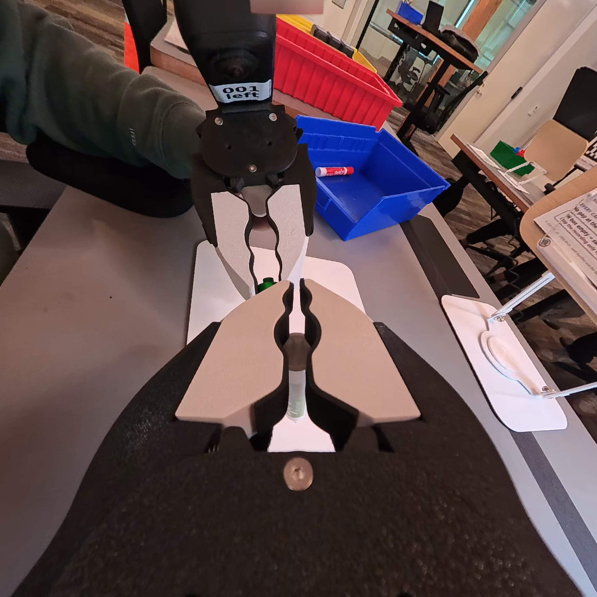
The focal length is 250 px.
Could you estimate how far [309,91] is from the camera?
0.694 meters

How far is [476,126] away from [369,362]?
20.113ft

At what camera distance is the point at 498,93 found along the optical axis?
162.37 inches

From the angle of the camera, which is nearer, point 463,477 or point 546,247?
point 463,477

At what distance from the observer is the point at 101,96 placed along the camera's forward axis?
0.848 feet

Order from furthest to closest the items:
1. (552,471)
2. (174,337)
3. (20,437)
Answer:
(552,471)
(174,337)
(20,437)

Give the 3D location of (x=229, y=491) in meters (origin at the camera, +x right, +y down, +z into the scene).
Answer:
(-0.013, 0.036, 0.047)

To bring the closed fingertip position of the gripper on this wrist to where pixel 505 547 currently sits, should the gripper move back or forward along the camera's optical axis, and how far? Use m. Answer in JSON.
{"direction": "back", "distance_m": 0.104}

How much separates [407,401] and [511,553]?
0.031 meters

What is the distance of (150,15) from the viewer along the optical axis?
748 millimetres

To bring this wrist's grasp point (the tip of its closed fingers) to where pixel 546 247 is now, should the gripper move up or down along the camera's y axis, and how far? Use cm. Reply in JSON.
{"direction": "up", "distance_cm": 5.9}

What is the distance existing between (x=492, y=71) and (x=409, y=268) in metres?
6.173

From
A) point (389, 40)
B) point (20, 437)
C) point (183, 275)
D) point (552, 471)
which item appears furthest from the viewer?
point (389, 40)

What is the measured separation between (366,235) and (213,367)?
45.9 centimetres

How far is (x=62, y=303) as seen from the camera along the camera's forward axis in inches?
8.69

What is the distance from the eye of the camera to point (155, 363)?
8.72 inches

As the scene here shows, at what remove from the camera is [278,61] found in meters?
0.636

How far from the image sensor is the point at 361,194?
1.893 ft

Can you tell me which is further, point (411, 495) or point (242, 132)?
point (242, 132)

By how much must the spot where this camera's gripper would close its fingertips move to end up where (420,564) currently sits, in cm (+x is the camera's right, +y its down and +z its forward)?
(1.9, 5.0, -10.5)

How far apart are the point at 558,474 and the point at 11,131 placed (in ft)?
2.561

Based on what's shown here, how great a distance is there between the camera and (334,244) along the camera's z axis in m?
0.428

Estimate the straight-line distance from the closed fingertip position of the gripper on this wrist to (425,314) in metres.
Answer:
0.344

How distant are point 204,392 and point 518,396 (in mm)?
491

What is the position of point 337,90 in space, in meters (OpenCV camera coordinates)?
(0.109, -0.581, 0.698)

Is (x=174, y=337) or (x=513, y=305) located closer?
(x=174, y=337)

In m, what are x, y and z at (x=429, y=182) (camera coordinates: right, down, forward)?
(0.290, -0.255, 0.553)
